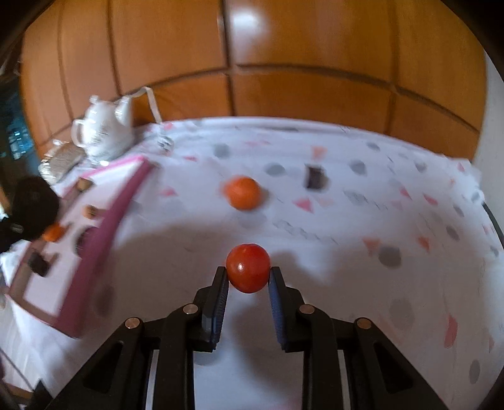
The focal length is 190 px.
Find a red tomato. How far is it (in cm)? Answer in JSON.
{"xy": [247, 262], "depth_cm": 11.4}
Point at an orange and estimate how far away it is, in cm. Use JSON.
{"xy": [242, 191], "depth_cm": 20.8}
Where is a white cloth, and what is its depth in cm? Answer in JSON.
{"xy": [398, 244], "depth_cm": 16.9}
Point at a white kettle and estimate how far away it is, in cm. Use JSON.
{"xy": [105, 136], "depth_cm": 35.7}
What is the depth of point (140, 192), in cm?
24.8
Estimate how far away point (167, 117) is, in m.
0.467
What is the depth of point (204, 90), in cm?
39.9
